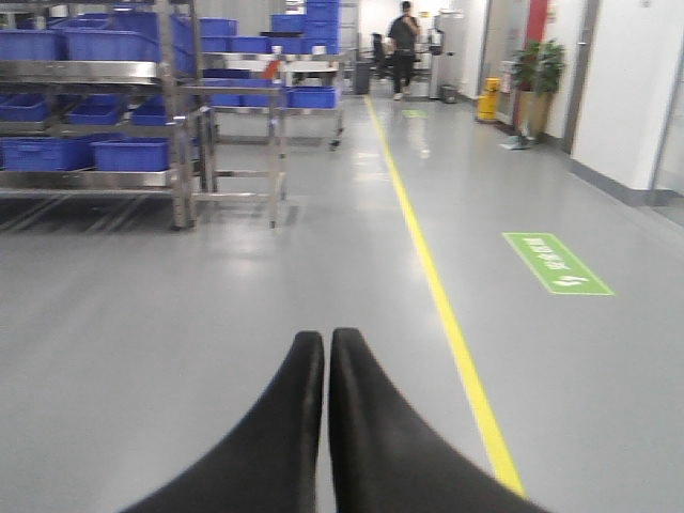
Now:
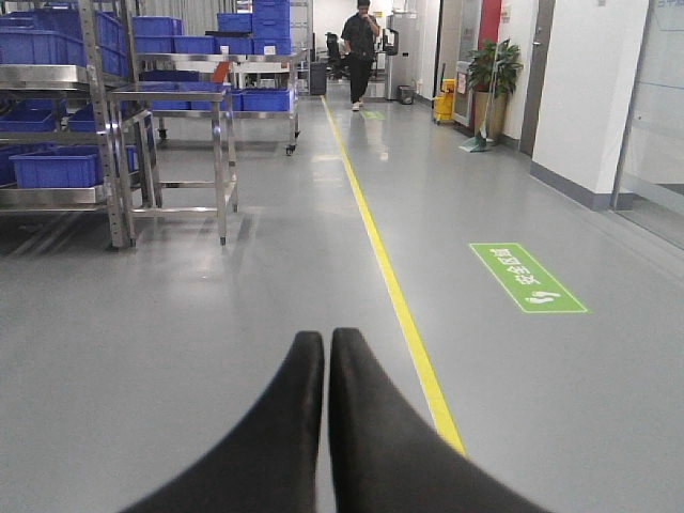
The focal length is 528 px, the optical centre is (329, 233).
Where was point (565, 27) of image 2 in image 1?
[608, 28]
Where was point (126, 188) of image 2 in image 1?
[188, 175]
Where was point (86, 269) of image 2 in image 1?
[153, 245]
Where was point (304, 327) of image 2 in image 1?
[346, 299]
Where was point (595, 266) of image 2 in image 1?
[626, 257]
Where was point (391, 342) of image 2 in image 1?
[425, 314]
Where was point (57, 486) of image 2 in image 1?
[141, 410]
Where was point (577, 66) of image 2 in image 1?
[618, 66]
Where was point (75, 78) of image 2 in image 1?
[149, 74]
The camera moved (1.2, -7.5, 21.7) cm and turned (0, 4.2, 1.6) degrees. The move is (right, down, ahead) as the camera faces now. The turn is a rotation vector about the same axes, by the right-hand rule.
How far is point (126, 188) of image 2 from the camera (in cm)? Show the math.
Same point in image 1: (188, 175)
Lens distortion: small
Without the rotation = (188, 175) rotated by (0, -4.2, -1.6) degrees = (144, 178)
Shift in x = 144 − 126 = 18 px
Pixels from centre = 144 − 329 = -185 px
Depth = (focal length × move right − pixels from centre × move ahead) / shift = (528 × 1.2 − (-185) × 21.7) / 18 = (633.6 − (-4014.5)) / 18 = 4648.1 / 18 = 258.2 cm
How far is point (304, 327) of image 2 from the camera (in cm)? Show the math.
Same point in image 1: (346, 299)
Lens distortion: small
Without the rotation = (346, 299) rotated by (0, -4.2, -1.6) degrees = (309, 299)
Shift in y = 299 − 327 = -28 px
Pixels from centre = 299 − 233 = 66 px
Depth = (focal length × move down − pixels from centre × move ahead) / shift = (528 × (-7.5) − 66 × 21.7) / (-28) = (-3960 − 1432.2) / (-28) = -5392.2 / (-28) = 192.6 cm
